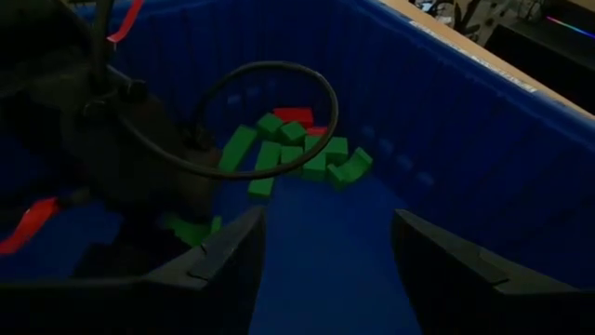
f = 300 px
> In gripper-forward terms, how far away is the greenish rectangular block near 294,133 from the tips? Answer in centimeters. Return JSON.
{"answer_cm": 32.8}
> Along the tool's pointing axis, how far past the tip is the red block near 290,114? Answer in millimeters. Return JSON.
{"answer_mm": 371}
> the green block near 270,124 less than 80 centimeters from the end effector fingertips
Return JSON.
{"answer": true}
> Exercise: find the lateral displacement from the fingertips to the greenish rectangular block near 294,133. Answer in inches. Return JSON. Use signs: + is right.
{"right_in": -0.7}
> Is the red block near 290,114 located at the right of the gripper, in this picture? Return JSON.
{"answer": false}
